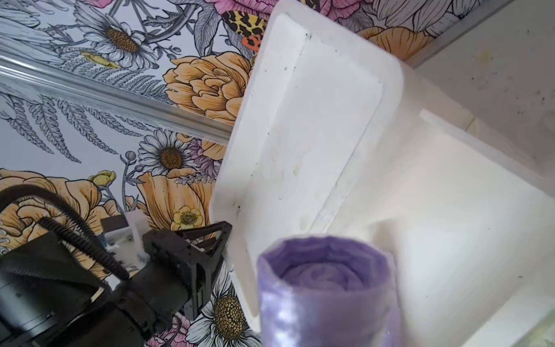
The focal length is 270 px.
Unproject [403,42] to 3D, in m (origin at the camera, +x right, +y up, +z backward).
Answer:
(0.220, 0.209, -0.478)

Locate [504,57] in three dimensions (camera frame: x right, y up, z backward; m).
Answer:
(0.297, 0.141, -0.339)

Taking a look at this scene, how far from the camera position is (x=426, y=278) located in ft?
0.686

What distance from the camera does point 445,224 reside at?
204 millimetres

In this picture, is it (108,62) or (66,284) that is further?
(108,62)

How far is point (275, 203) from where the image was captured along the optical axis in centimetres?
31.1

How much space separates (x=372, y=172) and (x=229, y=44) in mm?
423

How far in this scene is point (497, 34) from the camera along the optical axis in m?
0.355

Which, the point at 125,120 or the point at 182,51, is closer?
the point at 182,51

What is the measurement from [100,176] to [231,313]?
408 millimetres

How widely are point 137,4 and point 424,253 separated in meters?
0.520

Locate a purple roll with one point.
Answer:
(320, 328)

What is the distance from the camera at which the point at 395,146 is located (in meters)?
0.184

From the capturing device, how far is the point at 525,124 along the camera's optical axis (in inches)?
11.80

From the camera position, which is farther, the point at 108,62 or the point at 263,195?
the point at 108,62

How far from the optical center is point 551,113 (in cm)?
27.9

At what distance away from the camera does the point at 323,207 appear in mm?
210

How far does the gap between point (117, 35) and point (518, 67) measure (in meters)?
0.612
